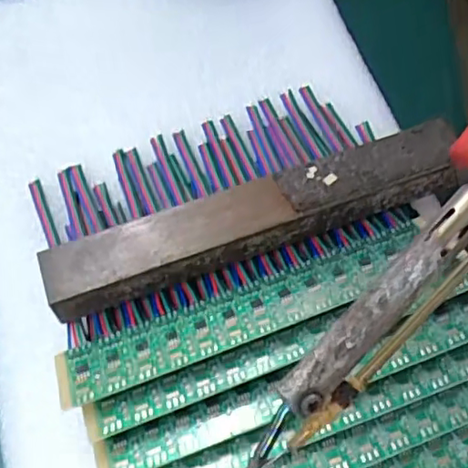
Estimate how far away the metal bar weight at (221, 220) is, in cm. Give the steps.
Edges: (43, 290), (450, 146)
True span ≈ 18.6 cm
Apparent span = sqrt((450 - 43)^2 + (290 - 146)^2) = 432 px
Focal length ≈ 610 px
Depth = focal length * true span / apparent span = 610 * 18.6 / 432 = 26.3 cm
